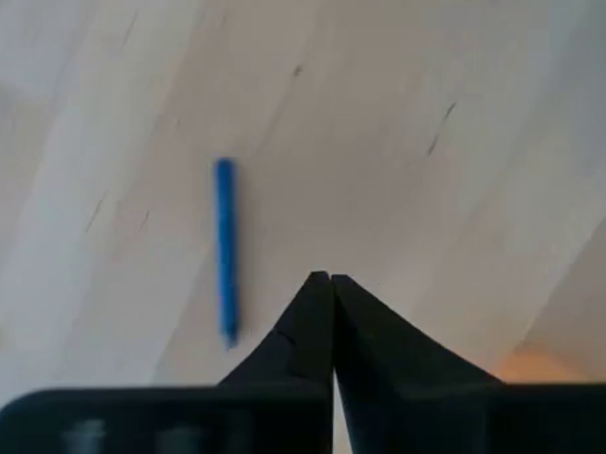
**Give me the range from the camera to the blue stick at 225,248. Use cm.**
about 19 centimetres

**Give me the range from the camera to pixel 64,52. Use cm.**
about 19 centimetres

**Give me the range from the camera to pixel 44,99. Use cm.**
about 20 centimetres

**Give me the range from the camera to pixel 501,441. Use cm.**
about 4 centimetres

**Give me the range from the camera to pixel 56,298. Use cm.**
about 21 centimetres

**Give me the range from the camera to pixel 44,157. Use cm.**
about 20 centimetres

